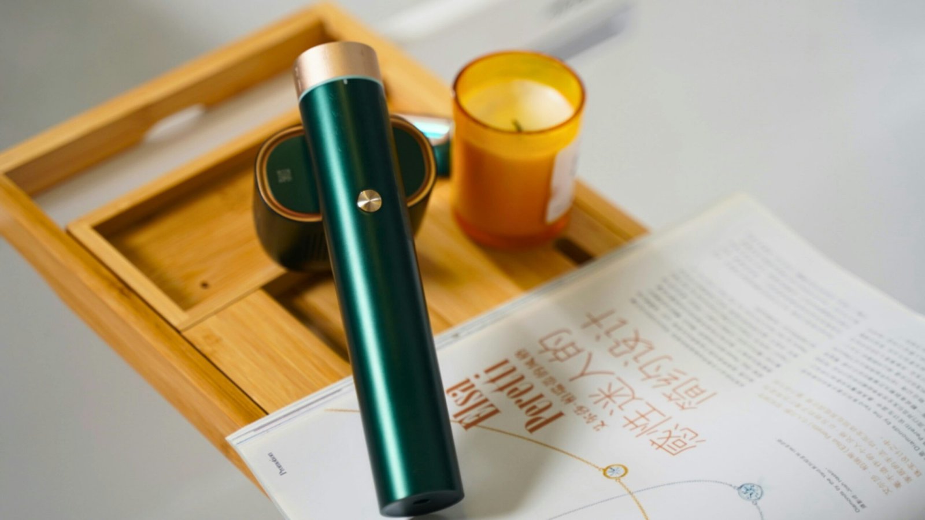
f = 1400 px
Measured from the camera, the amber glass candle jar seen at 514,148 is 70.8 centimetres away.
Along the camera's viewing axis, the surface at 178,408 is 72.1 centimetres out.
Relative to the camera, the dark green round case seen at 300,193 sits at a depth of 68.9 centimetres.
In this image, the depth of the candle jar label seen at 562,181 is roughly 73.8 centimetres.
